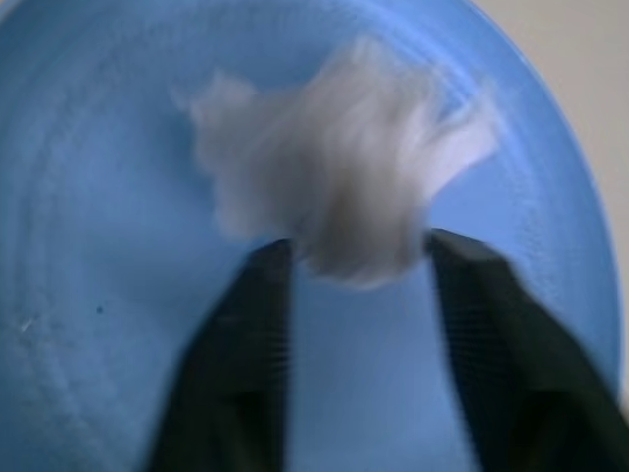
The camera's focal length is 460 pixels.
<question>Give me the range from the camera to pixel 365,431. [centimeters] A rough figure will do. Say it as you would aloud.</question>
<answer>twelve centimetres</answer>
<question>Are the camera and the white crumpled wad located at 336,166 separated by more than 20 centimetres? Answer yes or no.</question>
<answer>no</answer>
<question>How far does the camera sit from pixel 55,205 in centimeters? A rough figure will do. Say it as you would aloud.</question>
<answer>eleven centimetres</answer>
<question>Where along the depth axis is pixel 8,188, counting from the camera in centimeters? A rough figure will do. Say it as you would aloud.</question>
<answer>ten centimetres</answer>
